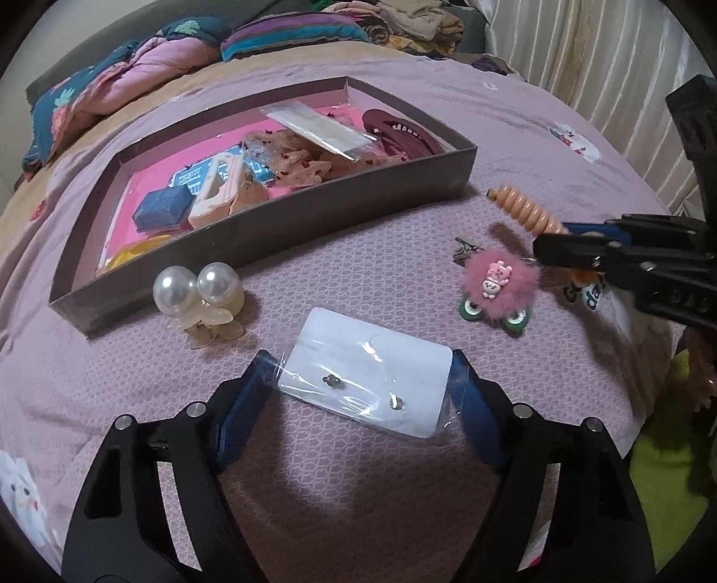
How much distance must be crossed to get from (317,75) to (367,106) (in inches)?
9.06

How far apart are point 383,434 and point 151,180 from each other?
304 millimetres

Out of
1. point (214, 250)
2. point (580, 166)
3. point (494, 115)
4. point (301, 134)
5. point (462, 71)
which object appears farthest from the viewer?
point (462, 71)

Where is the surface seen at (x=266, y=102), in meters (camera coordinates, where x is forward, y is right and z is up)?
(0.258, -0.106, 0.214)

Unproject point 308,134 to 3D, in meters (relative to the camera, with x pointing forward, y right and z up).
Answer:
(0.155, -0.032, 0.096)

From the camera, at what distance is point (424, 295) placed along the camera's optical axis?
0.14 m

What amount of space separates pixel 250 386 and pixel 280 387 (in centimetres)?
1.7

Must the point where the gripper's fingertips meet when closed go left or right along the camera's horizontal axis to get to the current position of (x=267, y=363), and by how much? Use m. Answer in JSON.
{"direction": "left", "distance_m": 0.036}

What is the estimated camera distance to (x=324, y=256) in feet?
0.48

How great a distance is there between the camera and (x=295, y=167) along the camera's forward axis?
15.4 cm

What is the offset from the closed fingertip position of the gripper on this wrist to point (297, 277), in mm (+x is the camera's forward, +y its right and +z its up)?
(10, -31, 39)

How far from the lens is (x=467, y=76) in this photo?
1.386 ft

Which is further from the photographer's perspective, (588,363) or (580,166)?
(580,166)

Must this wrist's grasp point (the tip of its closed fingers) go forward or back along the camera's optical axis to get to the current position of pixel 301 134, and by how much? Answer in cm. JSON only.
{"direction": "forward", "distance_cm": 2.5}

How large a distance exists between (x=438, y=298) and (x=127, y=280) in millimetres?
166

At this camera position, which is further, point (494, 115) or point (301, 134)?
point (494, 115)

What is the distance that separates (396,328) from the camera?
0.12 m

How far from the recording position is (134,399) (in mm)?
98

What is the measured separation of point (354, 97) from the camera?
27.7cm

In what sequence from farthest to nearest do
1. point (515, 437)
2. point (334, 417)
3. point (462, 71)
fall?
point (462, 71), point (334, 417), point (515, 437)

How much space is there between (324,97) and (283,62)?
0.47 metres

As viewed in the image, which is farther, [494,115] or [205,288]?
[494,115]

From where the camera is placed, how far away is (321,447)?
95 millimetres

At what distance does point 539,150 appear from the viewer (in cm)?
24.1

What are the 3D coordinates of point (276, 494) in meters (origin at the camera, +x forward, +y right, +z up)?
(0.082, -0.032, -0.082)

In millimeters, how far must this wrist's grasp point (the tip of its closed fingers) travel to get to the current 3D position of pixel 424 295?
45

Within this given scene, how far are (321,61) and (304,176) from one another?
0.61m
